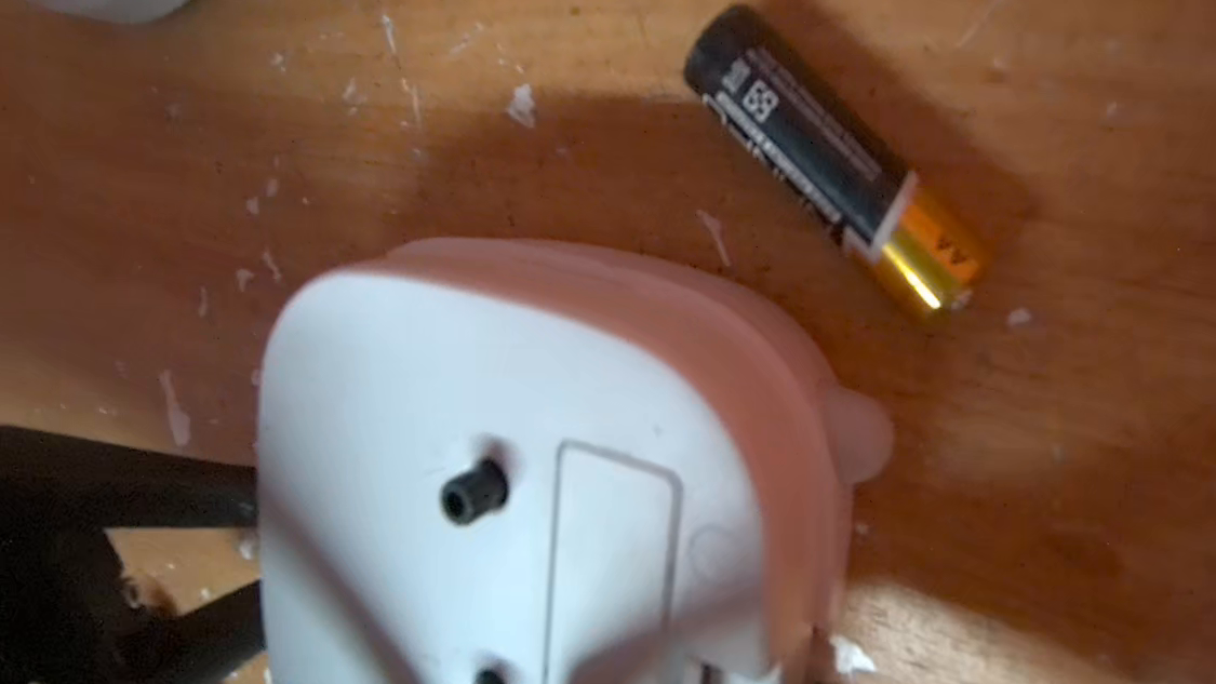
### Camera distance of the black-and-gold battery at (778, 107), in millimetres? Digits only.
99

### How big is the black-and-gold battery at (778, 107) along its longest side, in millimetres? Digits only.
49

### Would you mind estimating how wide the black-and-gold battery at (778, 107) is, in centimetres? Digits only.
1.2

